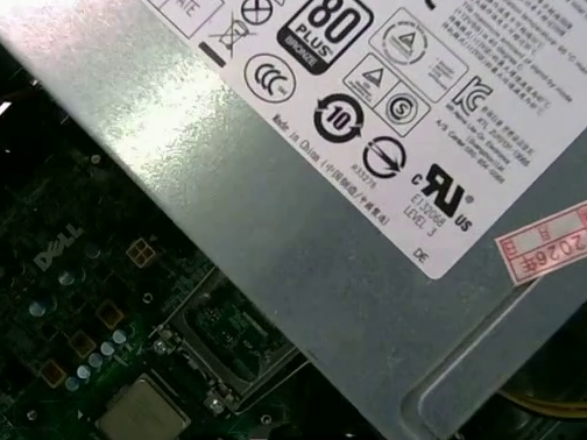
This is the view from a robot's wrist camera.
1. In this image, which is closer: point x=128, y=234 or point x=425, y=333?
Point x=425, y=333.
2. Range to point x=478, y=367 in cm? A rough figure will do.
6 cm.
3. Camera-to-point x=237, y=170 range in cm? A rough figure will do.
6 cm.
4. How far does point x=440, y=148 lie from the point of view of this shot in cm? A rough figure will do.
6 cm.
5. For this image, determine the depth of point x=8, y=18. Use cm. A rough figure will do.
7 cm.
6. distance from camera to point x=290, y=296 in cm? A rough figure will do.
6 cm.
